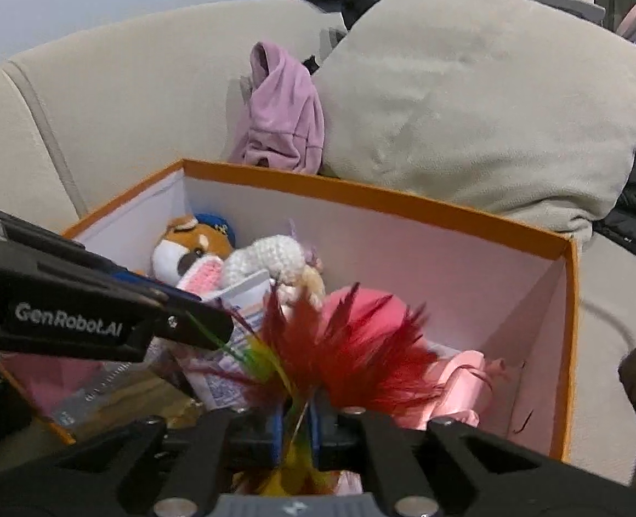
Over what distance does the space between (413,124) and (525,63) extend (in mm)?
185

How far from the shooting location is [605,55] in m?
0.383

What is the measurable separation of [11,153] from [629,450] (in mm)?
599

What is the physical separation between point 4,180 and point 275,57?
369 millimetres

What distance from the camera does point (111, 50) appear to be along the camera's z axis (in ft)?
1.453

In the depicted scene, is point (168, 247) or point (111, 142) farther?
point (111, 142)

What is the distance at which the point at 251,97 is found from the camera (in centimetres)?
48.4

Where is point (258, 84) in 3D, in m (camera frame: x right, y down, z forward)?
(-0.077, -0.233, 0.508)

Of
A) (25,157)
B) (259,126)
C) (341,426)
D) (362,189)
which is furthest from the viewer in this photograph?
(259,126)

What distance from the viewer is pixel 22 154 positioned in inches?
13.62

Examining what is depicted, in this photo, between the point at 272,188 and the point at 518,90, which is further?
the point at 518,90

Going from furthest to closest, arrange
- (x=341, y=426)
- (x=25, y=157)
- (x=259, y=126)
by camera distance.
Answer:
(x=259, y=126)
(x=25, y=157)
(x=341, y=426)

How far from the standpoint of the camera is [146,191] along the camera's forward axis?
0.279m

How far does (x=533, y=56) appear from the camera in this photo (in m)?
0.418

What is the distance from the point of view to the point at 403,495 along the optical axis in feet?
0.185

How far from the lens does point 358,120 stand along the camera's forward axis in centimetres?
42.8

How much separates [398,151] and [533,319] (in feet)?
0.761

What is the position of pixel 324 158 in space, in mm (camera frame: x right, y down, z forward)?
(7, -108, 433)

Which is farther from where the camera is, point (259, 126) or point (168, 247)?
point (259, 126)

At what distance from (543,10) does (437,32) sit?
0.559ft

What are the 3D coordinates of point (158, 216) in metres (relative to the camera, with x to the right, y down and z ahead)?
(-0.120, -0.034, 0.293)

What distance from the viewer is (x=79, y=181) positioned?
1.325 feet

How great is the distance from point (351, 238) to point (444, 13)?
1.364ft
